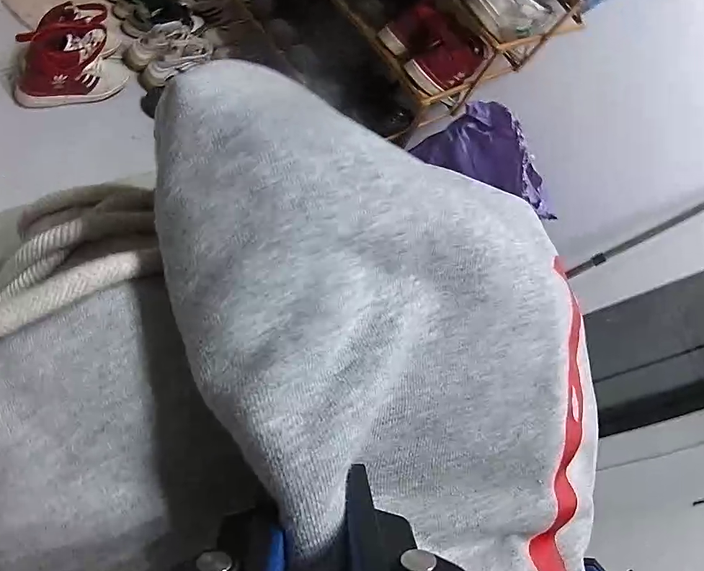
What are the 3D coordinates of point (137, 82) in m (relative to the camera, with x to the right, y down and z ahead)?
(-0.384, -0.401, 0.705)

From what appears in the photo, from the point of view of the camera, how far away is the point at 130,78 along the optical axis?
2.278 feet

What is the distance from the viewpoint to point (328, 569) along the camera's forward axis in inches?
3.29

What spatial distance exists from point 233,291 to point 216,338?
0.01m

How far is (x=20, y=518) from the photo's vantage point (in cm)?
8.1

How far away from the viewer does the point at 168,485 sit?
0.10 meters

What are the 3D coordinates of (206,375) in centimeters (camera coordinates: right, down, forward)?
(-3.5, 2.1, 10.1)

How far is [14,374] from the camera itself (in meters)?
0.09

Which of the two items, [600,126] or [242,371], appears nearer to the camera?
[242,371]

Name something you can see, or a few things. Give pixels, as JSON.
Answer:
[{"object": "coiled white rope", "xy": [56, 279]}, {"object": "grey sweatshirt", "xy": [359, 322]}, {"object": "purple bag", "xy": [488, 157]}]

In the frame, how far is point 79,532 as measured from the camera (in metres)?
0.09

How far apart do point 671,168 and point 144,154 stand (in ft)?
4.02

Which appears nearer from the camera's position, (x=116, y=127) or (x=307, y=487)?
(x=307, y=487)

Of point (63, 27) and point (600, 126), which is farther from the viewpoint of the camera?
point (600, 126)

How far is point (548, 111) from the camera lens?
40.83 inches

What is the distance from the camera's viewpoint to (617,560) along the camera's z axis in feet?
3.25

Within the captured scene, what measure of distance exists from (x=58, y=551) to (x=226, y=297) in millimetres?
84

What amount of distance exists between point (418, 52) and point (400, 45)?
0.04 meters
